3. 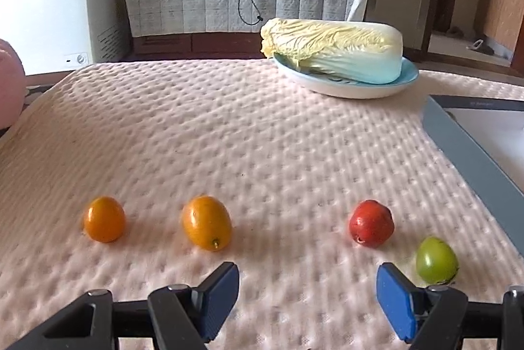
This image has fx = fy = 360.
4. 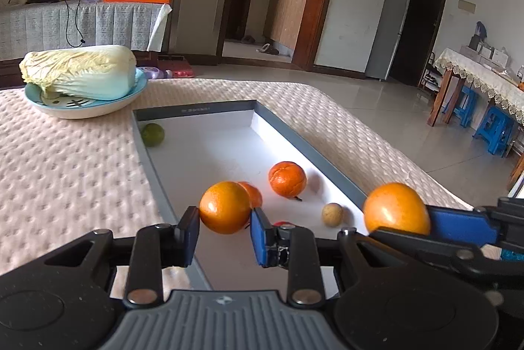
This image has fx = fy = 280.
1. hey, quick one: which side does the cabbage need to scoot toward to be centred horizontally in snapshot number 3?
Left.
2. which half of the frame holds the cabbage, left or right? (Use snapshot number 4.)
Left.
